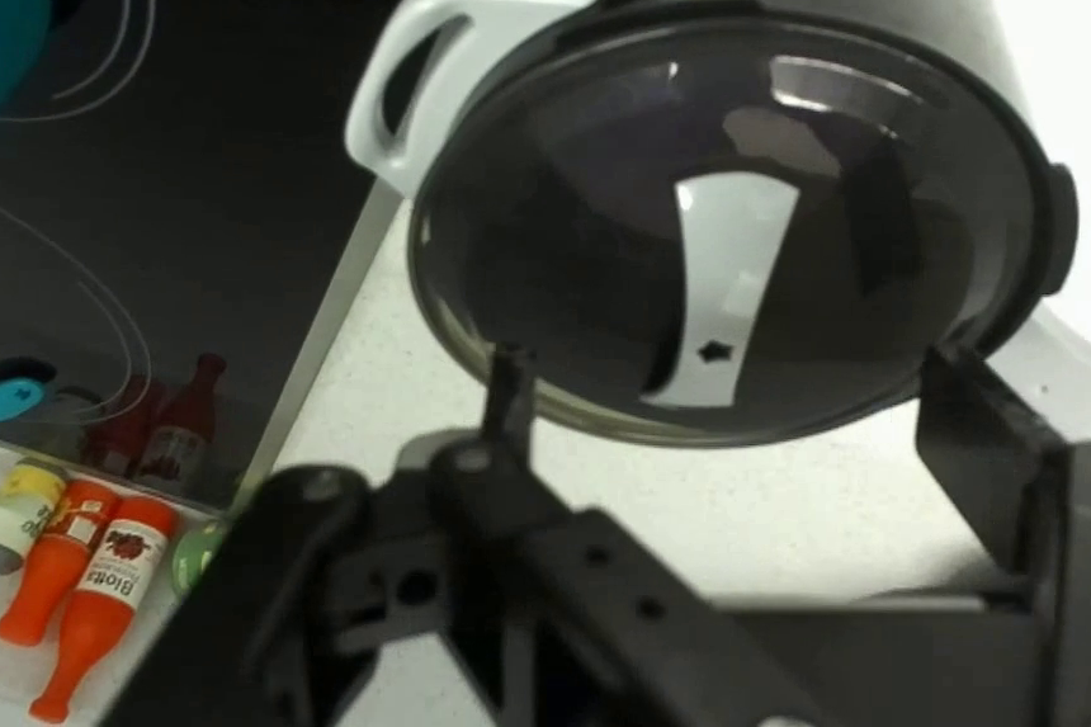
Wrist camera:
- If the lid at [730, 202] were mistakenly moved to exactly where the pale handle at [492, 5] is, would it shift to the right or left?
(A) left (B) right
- (A) left
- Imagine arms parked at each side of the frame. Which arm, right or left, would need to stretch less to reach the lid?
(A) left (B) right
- (B) right
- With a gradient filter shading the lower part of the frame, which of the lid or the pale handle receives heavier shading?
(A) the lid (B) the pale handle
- (A) the lid
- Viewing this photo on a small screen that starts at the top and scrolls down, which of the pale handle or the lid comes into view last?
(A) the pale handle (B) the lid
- (B) the lid
